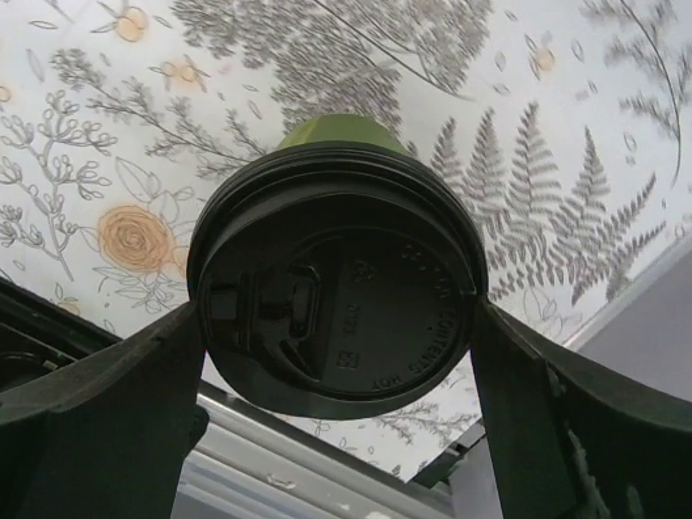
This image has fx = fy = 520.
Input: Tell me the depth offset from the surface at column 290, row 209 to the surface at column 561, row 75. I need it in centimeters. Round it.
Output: About 10 cm.
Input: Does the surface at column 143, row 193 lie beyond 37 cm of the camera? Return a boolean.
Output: False
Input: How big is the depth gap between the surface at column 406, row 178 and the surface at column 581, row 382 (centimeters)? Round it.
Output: About 5 cm.
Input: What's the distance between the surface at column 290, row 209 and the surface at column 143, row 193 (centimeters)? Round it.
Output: About 16 cm.
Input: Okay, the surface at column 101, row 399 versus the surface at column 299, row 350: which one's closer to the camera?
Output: The surface at column 101, row 399.
